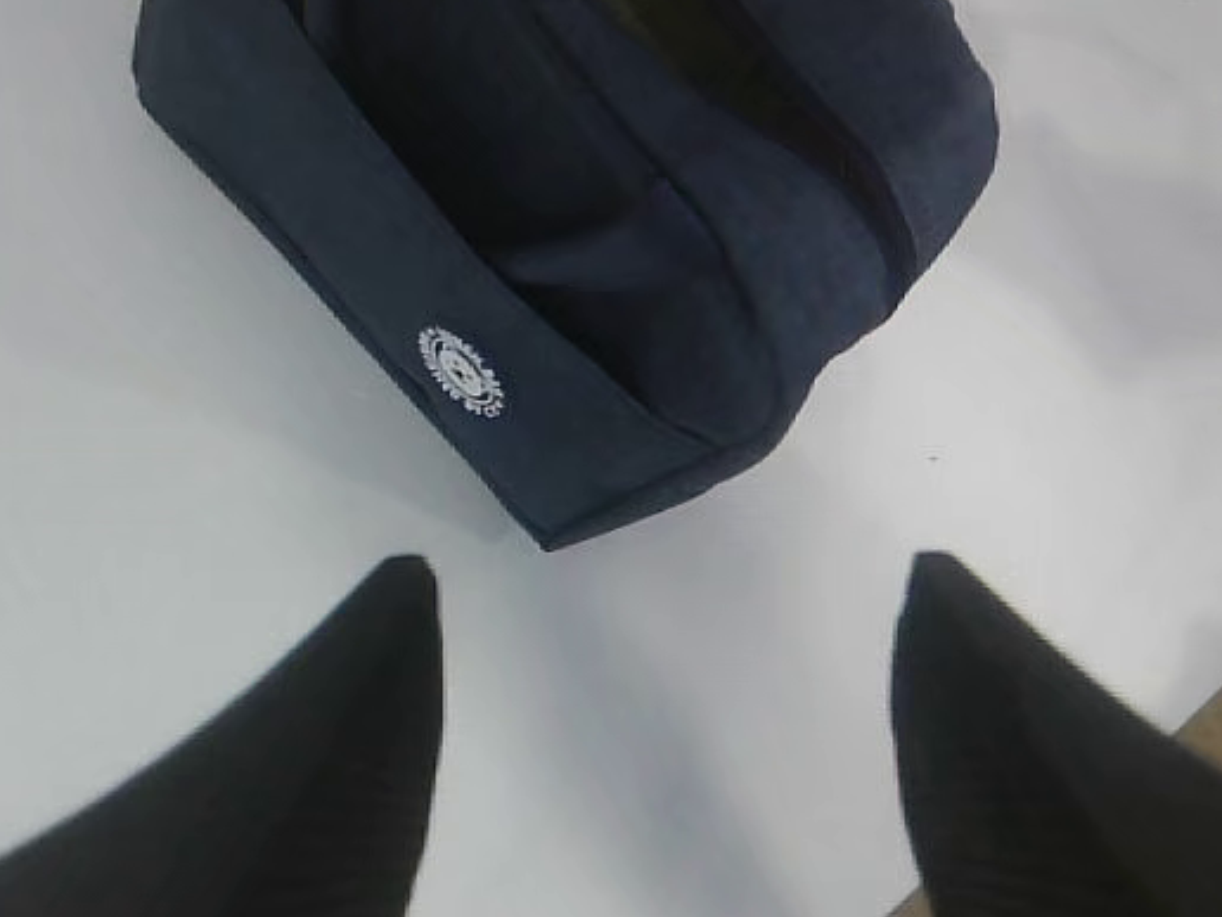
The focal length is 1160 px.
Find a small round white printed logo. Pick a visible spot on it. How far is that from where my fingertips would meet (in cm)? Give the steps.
Where the fingertips would meet: pixel (670, 635), depth ≈ 12.0 cm
Small round white printed logo: pixel (460, 375), depth ≈ 35.2 cm
Ahead = object depth - fingertip depth = 35.2 - 12.0 = 23.2 cm
Right of the fingertips ≈ -5.9 cm
Down from the fingertips ≈ -1.7 cm
Straight-line distance = √(ahead² + right² + down²) = √(23.2² + (-5.9)² + (-1.7)²) = 24.0 cm
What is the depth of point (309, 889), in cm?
7.8
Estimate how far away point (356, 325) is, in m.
0.40
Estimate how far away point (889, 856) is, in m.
0.44
